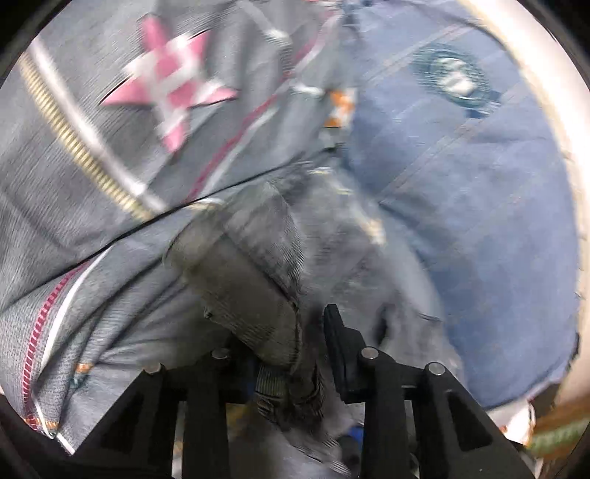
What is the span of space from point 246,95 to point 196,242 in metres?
0.146

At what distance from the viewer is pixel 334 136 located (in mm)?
315

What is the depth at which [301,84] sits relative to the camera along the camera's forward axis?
204 mm

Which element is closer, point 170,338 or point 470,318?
point 170,338

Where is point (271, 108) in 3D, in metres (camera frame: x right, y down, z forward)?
(-0.022, -0.141, 0.189)

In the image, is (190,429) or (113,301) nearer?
(190,429)

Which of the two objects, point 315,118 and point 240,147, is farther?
point 315,118

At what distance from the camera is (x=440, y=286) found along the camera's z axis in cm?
36.7

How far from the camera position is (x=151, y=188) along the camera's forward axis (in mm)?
119

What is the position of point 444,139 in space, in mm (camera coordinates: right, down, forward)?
(237, -179, 266)

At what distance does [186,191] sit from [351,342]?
0.462 ft

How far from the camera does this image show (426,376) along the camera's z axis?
6.1 centimetres

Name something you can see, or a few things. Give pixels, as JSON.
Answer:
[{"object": "patterned bedsheet", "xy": [92, 121]}]

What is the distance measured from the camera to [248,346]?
0.090 m

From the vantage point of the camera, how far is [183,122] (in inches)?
4.83

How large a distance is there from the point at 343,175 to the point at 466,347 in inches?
18.96

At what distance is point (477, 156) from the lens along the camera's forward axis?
253mm

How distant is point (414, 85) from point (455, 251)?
0.290 m
